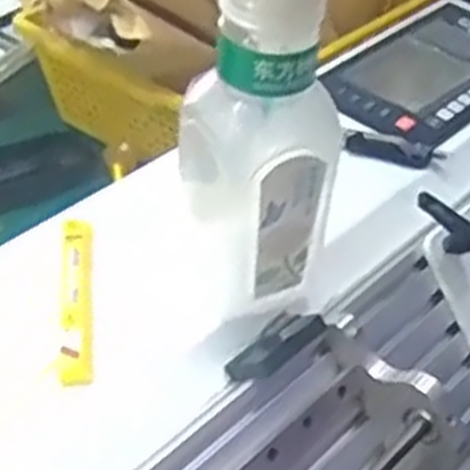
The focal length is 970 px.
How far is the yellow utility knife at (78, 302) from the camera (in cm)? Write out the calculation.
Opposite edges: (76, 218), (75, 387)
Physical size across the line of sight ~ 7.7 cm
Size in the image = sqrt((76 - 75)**2 + (387 - 218)**2) = 169 px
Distance from the camera = focal length * physical size / size in the image = 970 * 7.7 / 169 = 44.2 cm
